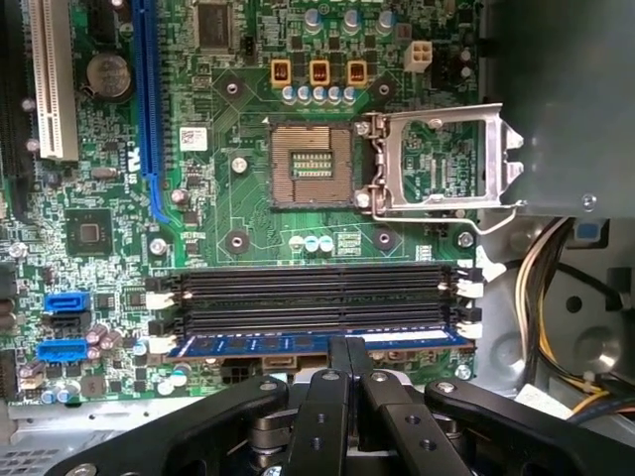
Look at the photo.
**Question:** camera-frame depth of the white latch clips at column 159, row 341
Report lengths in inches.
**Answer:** About 7.2in.

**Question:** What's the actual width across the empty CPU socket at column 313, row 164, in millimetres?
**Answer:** 40mm

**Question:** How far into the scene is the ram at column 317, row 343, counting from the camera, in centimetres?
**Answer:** Depth: 18.6cm.

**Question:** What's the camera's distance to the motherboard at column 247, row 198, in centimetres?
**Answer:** I'd estimate 19.7cm.

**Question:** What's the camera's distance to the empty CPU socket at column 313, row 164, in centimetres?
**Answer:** Looks like 19.7cm.

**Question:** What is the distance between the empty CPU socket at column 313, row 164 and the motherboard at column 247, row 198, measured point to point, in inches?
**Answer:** roughly 1.5in

